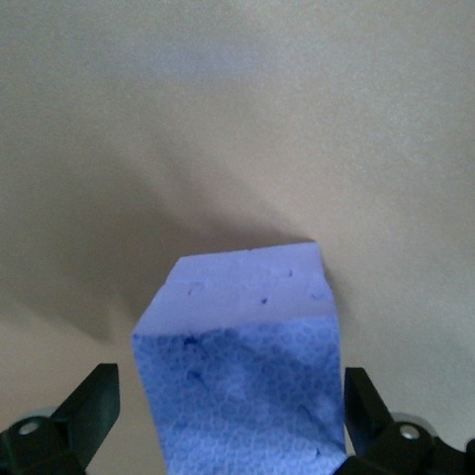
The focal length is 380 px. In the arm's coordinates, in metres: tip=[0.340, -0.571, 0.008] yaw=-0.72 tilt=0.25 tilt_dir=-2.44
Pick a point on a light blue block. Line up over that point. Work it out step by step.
Light blue block: at (237, 338)
Going straight down, the gripper lands at: (235, 362)
Gap right in the picture ≈ 0.008 m
Gap up in the picture ≈ 0.054 m
Picture right, in the arm's axes = (cos(yaw), sin(yaw)) = (cos(-0.72), sin(-0.72)) = (0.752, -0.659)
Picture up, in the arm's axes = (-sin(yaw), cos(yaw)) = (0.659, 0.752)
Move = gap right · picture right + gap up · picture up = 0.008 · (0.752, -0.659) + 0.054 · (0.659, 0.752) = (0.042, 0.035) m
Goal = tip + move = (0.340, -0.571) + (0.042, 0.035) = (0.382, -0.536) m
Length of the move = √(0.042² + 0.035²) = 0.055 m
Lined up to begin with (within 0.02 m)? 0.055 ≥ 0.02, so no
